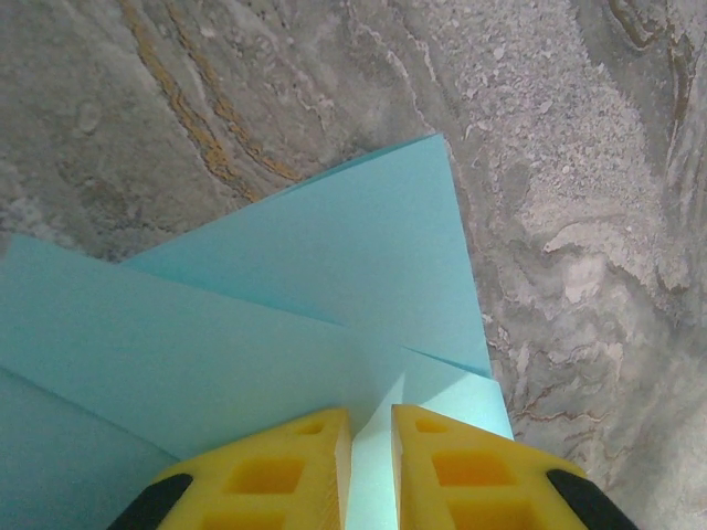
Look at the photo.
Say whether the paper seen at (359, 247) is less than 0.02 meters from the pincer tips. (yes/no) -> no
